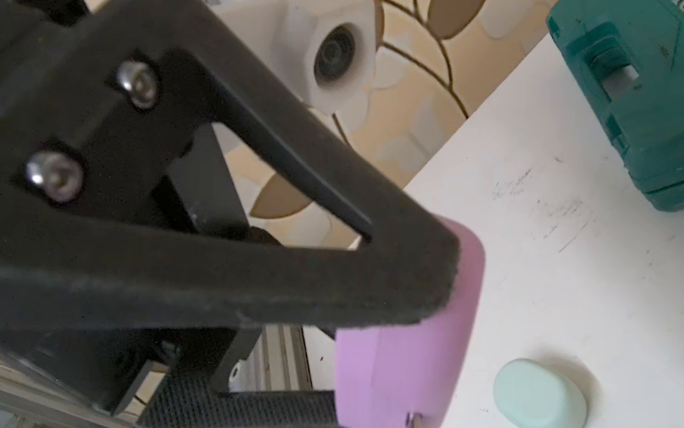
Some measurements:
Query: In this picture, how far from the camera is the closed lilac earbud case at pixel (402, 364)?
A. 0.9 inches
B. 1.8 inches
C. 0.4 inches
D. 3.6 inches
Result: D. 3.6 inches
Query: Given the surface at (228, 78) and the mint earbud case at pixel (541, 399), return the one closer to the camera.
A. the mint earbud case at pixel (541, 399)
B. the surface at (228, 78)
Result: B. the surface at (228, 78)
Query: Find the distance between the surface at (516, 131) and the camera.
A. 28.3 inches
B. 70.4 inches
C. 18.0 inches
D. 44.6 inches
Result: C. 18.0 inches
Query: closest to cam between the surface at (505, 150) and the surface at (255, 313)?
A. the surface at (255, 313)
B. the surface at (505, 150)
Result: A. the surface at (255, 313)
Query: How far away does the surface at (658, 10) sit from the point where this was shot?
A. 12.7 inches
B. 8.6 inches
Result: A. 12.7 inches
